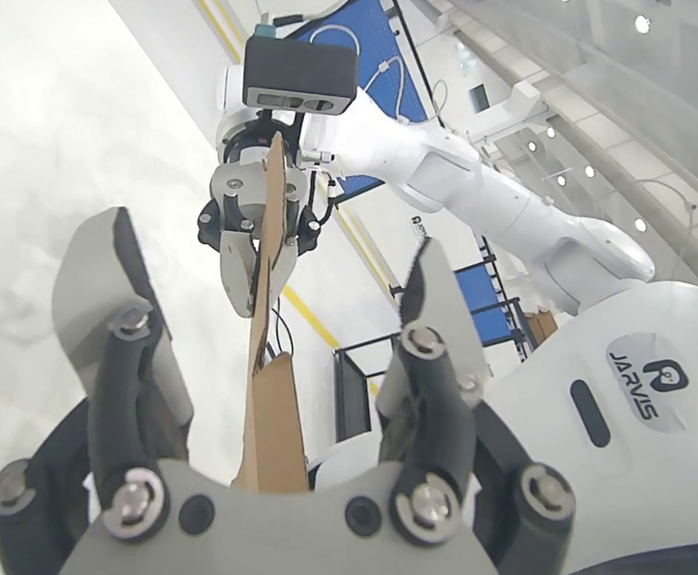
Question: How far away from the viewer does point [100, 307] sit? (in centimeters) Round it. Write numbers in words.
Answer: eight centimetres

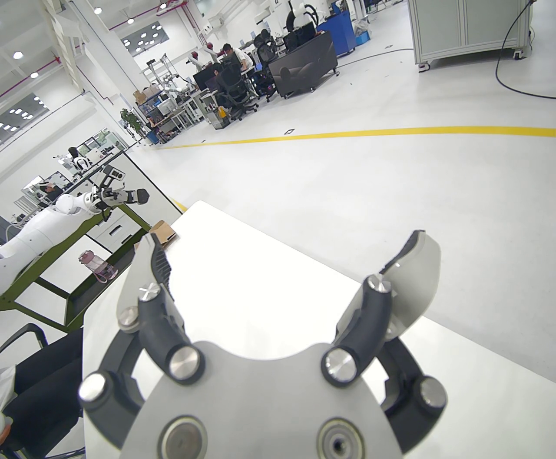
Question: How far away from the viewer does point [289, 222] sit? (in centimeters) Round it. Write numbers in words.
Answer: one hundred fifty-one centimetres

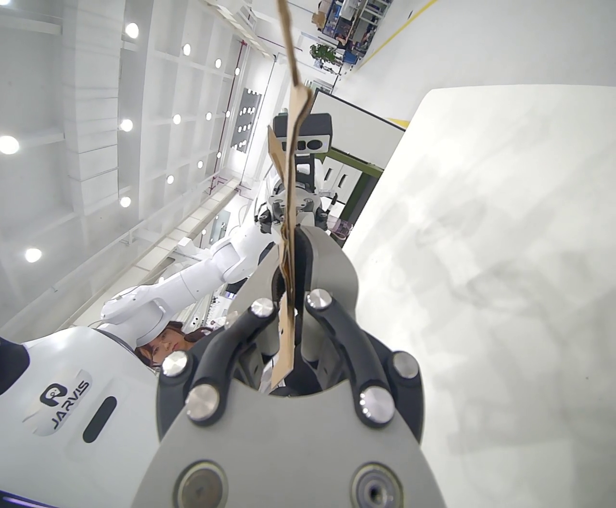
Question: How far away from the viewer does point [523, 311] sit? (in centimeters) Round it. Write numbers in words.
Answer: nineteen centimetres

